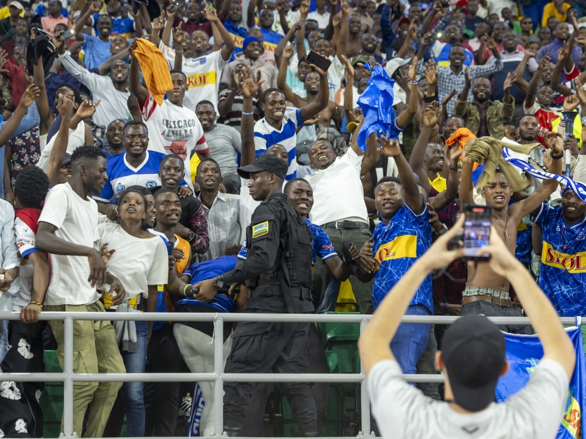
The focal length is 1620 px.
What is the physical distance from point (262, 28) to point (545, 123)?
22.7 ft

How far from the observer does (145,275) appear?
12602 mm

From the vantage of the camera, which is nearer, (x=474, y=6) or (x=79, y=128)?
(x=79, y=128)

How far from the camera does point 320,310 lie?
13864 millimetres

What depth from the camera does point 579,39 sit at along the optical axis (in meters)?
24.1

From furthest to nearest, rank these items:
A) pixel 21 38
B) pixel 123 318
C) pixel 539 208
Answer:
1. pixel 21 38
2. pixel 539 208
3. pixel 123 318

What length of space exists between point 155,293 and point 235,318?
1.65 meters

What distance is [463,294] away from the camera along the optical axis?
12700 mm

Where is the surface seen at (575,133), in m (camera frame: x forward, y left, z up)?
(17.18, -2.99, 0.91)

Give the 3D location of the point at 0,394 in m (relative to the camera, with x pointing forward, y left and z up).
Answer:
(11.45, 2.07, -1.24)

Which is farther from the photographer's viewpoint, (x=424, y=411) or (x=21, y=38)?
(x=21, y=38)

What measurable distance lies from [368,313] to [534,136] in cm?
631

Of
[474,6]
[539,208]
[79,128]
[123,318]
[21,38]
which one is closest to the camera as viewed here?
[123,318]

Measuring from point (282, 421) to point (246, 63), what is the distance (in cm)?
1175

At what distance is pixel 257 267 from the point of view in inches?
454

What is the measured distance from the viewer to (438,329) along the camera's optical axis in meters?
13.4

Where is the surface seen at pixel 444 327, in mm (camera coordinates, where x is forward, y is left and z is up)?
(13152, -1234, -875)

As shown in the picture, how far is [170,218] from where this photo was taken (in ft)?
44.9

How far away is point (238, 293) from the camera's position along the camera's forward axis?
13.0 m

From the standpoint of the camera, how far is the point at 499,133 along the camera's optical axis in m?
22.1

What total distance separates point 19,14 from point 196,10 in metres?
2.99

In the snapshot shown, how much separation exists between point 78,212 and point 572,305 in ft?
13.6

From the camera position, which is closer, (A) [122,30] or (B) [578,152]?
(B) [578,152]
